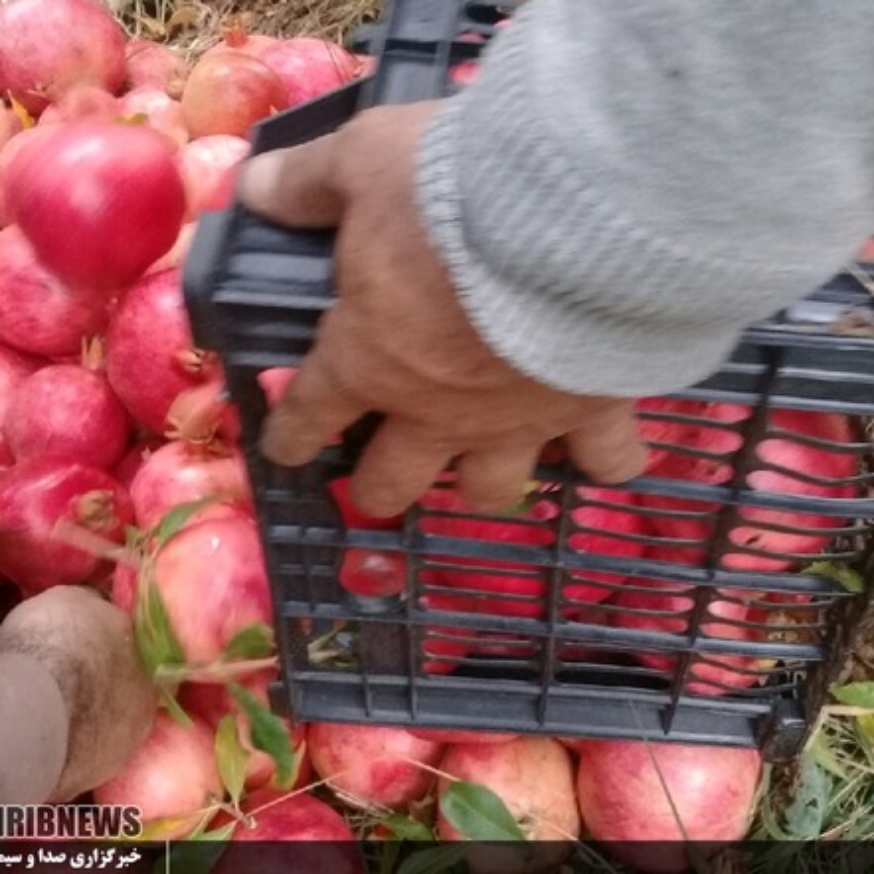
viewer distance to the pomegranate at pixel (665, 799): 83 centimetres
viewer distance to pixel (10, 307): 95 centimetres
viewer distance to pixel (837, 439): 71 centimetres
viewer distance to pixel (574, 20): 54 centimetres
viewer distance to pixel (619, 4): 53 centimetres
